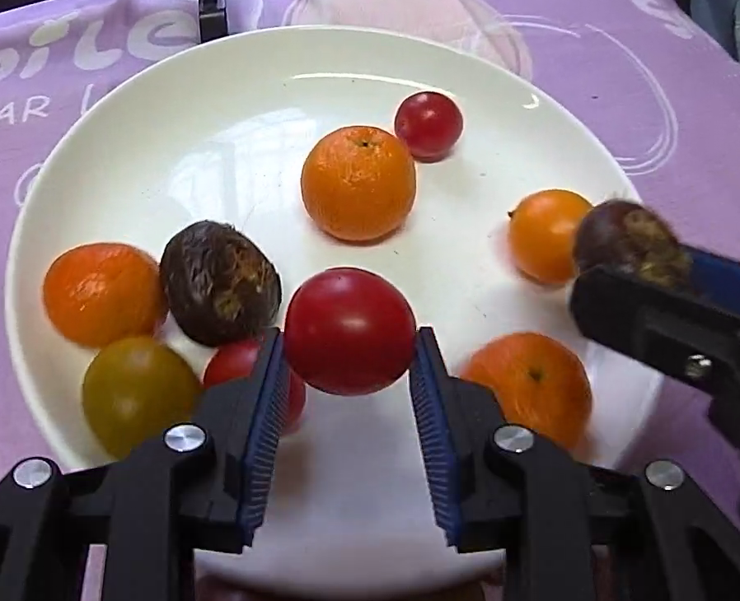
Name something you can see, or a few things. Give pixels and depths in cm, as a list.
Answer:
- small red tomato [428,125]: 21.6 cm
- yellow-green tomato [138,395]: 12.6 cm
- white plate [123,138]: 20.0 cm
- purple cloth [685,72]: 30.1 cm

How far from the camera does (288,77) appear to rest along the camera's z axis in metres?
0.238

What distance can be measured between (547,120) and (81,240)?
0.221 metres

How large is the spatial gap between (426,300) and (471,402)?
4.08 inches

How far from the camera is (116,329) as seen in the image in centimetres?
14.3

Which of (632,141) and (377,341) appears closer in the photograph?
(377,341)

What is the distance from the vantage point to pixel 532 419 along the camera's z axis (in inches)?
5.59

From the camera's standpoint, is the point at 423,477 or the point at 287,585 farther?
the point at 423,477

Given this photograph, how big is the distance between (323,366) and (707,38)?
487 mm

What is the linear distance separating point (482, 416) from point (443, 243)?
0.129 meters

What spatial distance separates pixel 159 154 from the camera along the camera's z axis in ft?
0.688

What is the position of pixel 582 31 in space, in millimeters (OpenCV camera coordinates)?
(159, -189, 308)

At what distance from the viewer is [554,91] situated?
27.3 cm

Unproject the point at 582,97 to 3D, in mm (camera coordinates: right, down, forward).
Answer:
(132, -119, 273)

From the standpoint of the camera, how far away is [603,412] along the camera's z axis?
0.160 meters

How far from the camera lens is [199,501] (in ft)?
0.237

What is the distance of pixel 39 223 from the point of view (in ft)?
0.536

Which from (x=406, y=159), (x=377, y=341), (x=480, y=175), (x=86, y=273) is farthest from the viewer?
(x=480, y=175)
